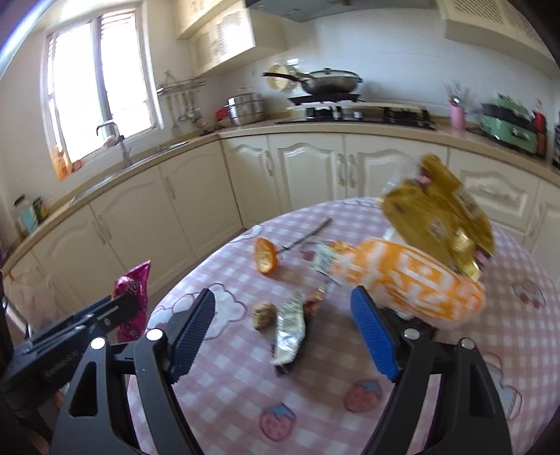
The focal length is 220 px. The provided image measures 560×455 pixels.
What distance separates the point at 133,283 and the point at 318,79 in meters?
1.081

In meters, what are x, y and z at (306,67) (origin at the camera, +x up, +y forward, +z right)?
(1.129, 1.129, 0.162)

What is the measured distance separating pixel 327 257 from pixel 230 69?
1887 mm

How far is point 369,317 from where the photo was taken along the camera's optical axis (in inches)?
3.52

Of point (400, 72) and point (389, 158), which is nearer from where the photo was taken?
point (389, 158)

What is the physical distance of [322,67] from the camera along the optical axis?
3.501 feet

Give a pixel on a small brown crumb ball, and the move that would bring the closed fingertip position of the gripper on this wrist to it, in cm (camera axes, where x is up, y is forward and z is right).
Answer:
[262, 312], offset (-3.4, 5.9, -1.9)

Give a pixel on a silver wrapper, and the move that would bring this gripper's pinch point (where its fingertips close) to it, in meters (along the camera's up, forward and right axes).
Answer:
(289, 323), offset (-0.034, 0.032, 0.005)

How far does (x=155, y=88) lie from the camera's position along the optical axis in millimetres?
1162

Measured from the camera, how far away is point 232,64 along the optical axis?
4.112ft

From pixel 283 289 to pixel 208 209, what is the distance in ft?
3.852

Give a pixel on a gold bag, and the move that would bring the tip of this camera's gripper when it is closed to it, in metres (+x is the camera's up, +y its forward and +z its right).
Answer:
(438, 216), offset (0.054, 0.039, 0.150)

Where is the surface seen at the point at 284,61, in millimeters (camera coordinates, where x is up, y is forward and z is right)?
(1247, 1180, 14)

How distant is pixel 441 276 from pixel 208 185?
1.292 meters

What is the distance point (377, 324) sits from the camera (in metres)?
0.080

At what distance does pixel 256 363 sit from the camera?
15.7cm

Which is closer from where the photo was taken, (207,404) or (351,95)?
(207,404)

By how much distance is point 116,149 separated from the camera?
1.096 meters

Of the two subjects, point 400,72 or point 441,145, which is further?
point 400,72

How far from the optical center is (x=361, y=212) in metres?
0.325

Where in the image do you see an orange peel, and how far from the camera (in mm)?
(265,258), 252 mm
